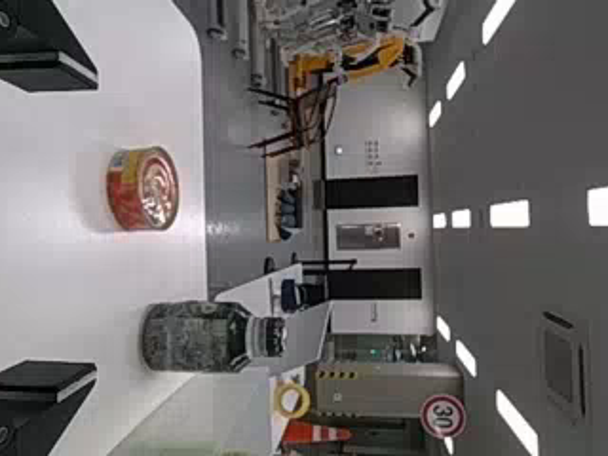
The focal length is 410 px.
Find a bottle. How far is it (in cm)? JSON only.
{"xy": [200, 337], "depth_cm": 37.5}
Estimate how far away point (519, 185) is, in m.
4.40
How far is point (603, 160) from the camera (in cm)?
296.2
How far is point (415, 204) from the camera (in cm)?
837.9
